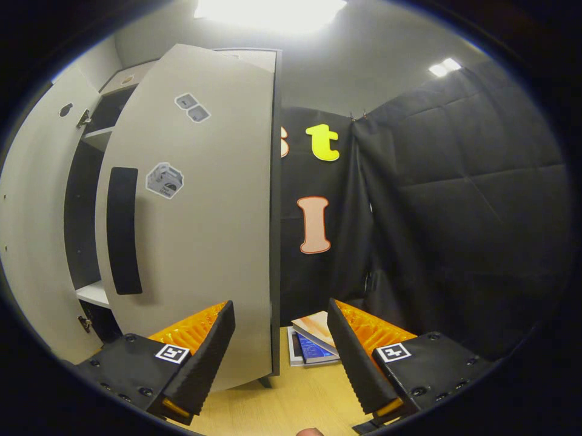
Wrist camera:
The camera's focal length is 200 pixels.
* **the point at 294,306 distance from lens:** 0.985 meters
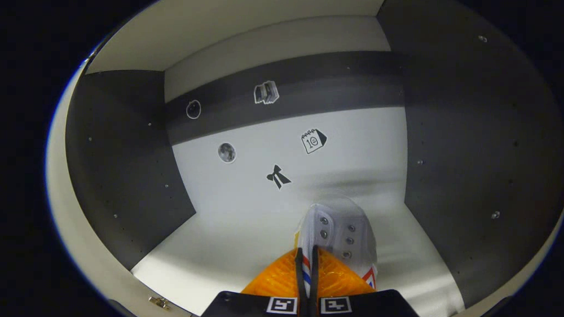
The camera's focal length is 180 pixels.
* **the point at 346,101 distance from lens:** 0.249 meters
